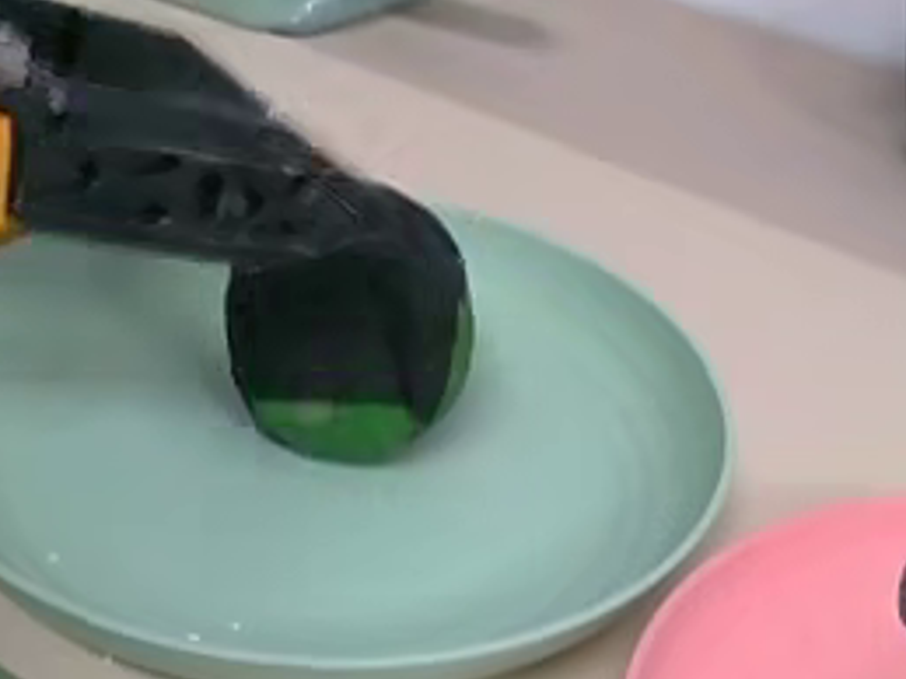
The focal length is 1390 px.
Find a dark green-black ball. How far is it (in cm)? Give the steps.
Position in the image: (348, 344)
Opposite edges: (240, 393), (471, 311)
Apparent size = √((471 − 240)² + (393 − 311)²) = 245 px
Physical size ≈ 5.6 cm
Distance = focal length × physical size / apparent size = 1390 × 5.6 / 245 = 31.8 cm
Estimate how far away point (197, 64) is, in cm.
28.5
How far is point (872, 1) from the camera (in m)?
0.57
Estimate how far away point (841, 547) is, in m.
0.30
